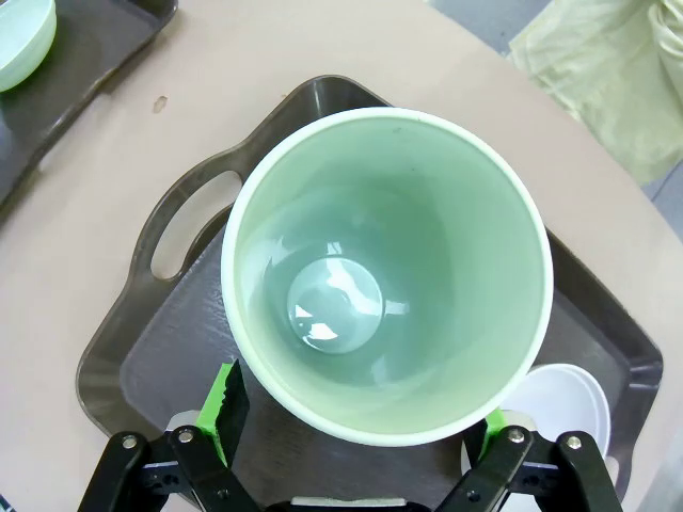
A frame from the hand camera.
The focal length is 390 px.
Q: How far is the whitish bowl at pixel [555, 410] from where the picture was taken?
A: The distance from the camera to the whitish bowl at pixel [555, 410] is 24.0 centimetres.
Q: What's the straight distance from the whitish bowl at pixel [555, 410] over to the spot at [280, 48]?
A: The direct distance between the whitish bowl at pixel [555, 410] and the spot at [280, 48] works out to 35.1 centimetres.
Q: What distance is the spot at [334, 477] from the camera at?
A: From the lens, the spot at [334, 477] is about 23.3 centimetres away.
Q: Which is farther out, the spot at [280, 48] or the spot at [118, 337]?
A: Of the spot at [280, 48] and the spot at [118, 337], the more distant from the viewpoint is the spot at [280, 48].
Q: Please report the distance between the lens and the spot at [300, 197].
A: From the lens, the spot at [300, 197] is about 13.3 centimetres away.
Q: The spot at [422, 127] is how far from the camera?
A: The camera sees the spot at [422, 127] at a depth of 10.5 centimetres.
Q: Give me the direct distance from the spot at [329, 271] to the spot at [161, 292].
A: A string stretched from the spot at [329, 271] to the spot at [161, 292] would measure 11.2 centimetres.
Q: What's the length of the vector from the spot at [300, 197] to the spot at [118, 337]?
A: Taking depth into account, the spot at [300, 197] and the spot at [118, 337] are 17.1 centimetres apart.
